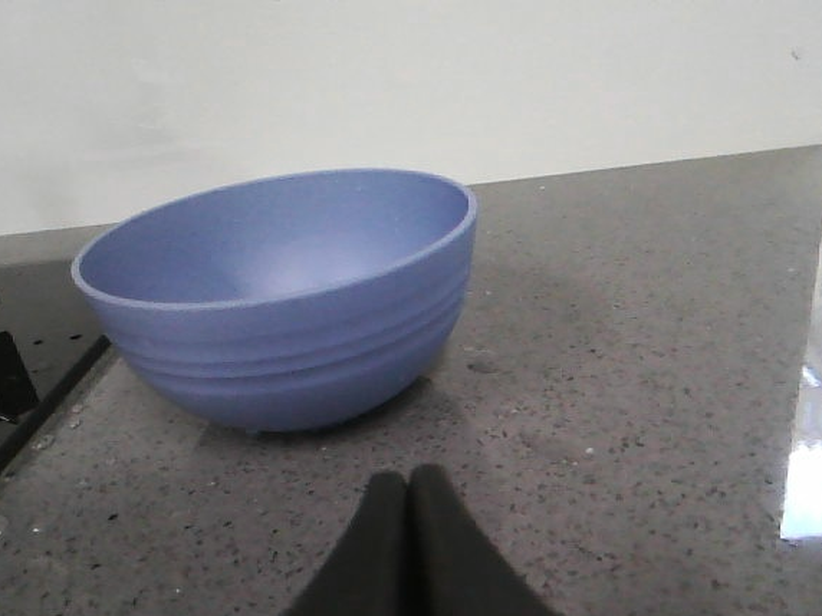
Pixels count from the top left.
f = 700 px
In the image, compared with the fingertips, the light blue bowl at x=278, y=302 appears higher.
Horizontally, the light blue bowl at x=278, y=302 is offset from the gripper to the left.
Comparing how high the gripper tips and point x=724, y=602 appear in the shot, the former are higher.
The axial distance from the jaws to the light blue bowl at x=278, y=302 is 9.1 cm.
